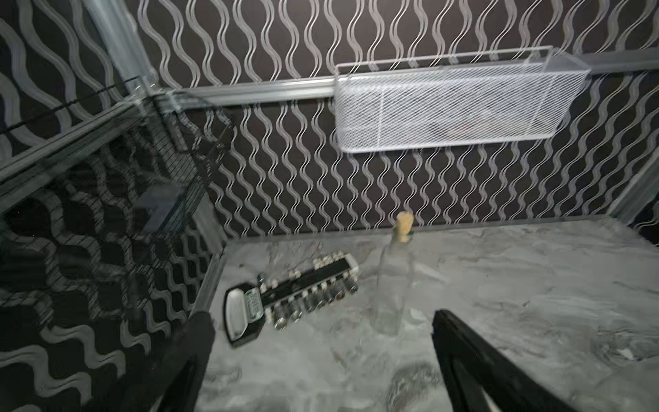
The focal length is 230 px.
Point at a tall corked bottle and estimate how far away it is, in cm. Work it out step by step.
Position in the image: (396, 261)
Endpoints: (378, 269), (413, 277)
Size in the image = sqrt((413 - 378)**2 + (277 - 269)**2) = 36 px
Actual size ~ 5.7 cm
Depth = focal length * actual size / size in the image = 230 * 5.7 / 36 = 36.4 cm
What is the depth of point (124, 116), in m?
0.383
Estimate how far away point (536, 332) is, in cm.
45.3
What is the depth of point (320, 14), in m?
0.424
